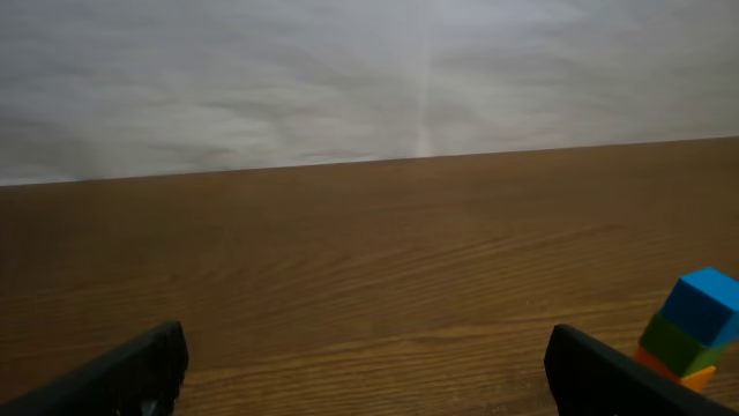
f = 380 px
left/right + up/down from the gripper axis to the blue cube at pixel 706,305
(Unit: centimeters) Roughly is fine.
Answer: right 18, down 6
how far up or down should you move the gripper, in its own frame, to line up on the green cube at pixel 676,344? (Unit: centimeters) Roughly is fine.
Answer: down 9
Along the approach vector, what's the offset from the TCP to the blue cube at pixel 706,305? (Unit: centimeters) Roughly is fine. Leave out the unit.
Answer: 9
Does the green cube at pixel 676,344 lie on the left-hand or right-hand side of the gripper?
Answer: right
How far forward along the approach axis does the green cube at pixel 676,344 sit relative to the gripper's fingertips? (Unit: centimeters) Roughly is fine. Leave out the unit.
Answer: 9
